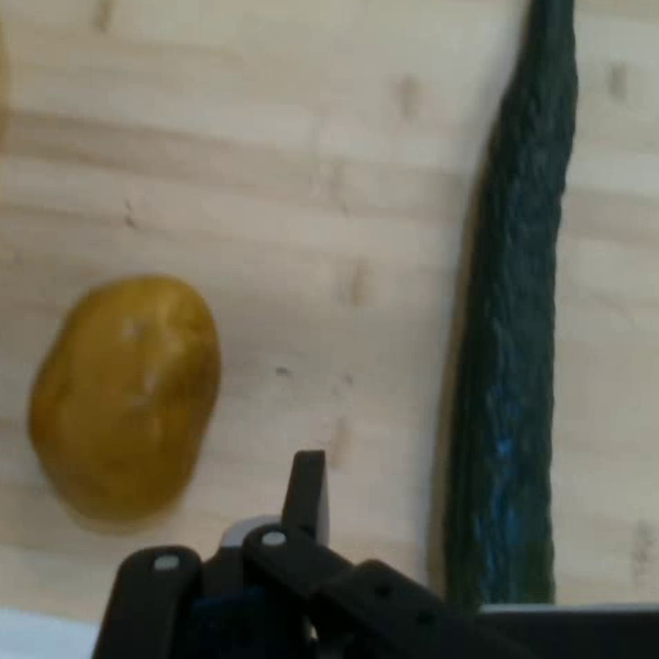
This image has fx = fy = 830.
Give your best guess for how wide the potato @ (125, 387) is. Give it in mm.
61
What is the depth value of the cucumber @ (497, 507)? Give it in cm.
29.0
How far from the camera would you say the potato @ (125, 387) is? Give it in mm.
285
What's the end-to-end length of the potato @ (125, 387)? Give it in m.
0.089
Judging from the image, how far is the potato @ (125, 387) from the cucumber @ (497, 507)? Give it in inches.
5.3
